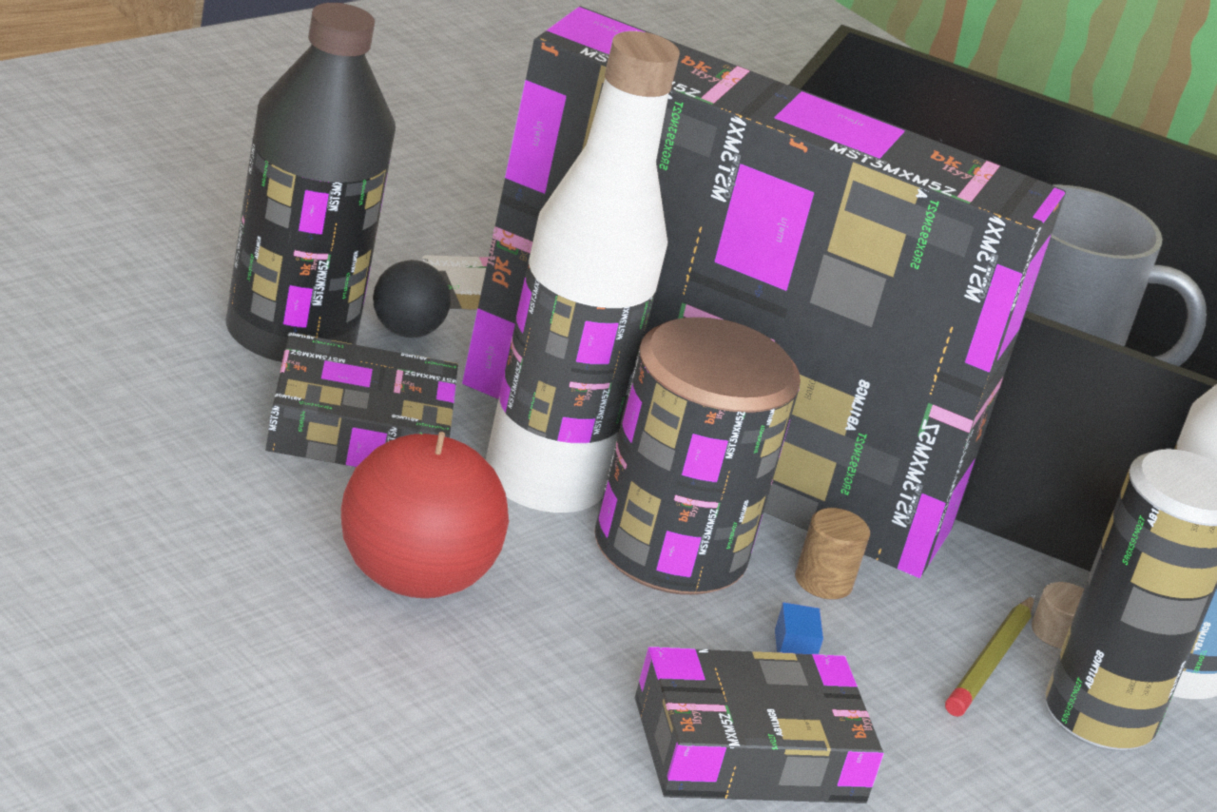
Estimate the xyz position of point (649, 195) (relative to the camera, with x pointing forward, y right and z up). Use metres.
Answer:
(1.181, 0.018, 0.094)

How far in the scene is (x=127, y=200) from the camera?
1.416 metres

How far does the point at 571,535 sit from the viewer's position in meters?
1.240

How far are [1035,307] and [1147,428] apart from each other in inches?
6.24

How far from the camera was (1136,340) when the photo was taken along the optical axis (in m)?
1.511

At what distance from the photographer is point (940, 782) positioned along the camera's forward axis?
114.3cm

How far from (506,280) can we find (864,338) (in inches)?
7.25

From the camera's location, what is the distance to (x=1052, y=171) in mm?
1492

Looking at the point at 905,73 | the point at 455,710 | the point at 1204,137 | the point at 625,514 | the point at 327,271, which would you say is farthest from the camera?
the point at 1204,137

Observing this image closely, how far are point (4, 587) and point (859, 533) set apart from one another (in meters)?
0.388

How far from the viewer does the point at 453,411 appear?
130.8 cm

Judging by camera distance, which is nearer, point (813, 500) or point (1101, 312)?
point (813, 500)

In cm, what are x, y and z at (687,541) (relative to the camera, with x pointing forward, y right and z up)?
(119.7, 3.6, -6.1)

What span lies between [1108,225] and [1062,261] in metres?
0.074

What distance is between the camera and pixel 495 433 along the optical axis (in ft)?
4.114

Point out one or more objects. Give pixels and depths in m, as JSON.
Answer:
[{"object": "box", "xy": [356, 399], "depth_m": 1.249}, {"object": "block", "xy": [799, 629], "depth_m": 1.187}]

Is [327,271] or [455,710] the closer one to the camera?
[455,710]

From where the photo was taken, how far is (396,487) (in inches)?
44.78
